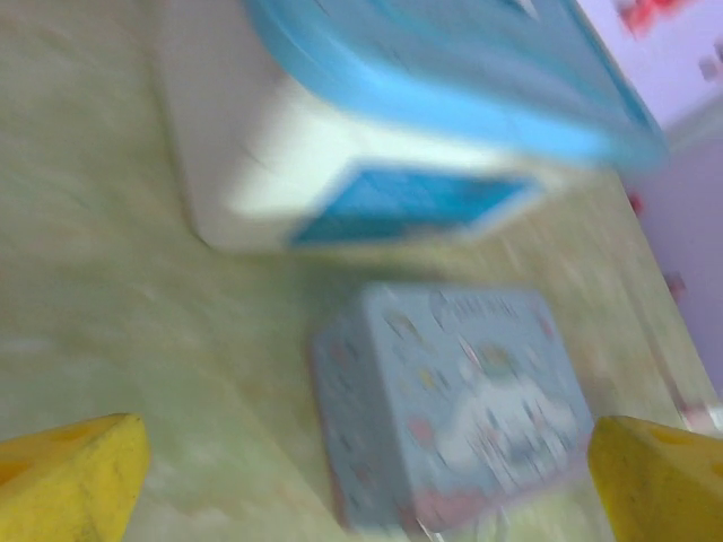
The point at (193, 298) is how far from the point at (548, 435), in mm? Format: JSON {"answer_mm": 234}
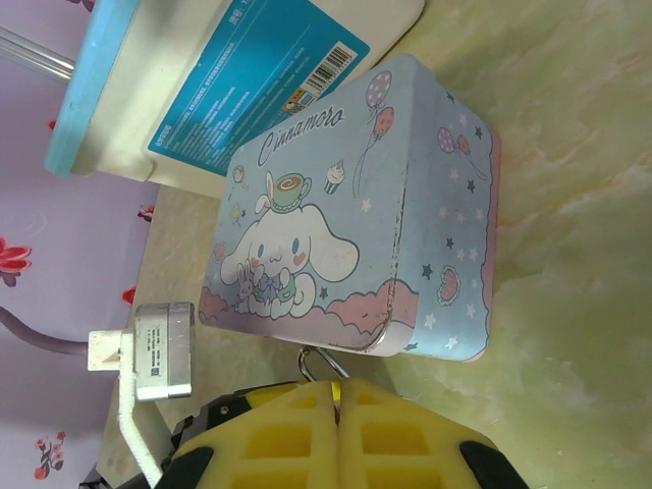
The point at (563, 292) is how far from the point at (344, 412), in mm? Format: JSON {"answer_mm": 134}
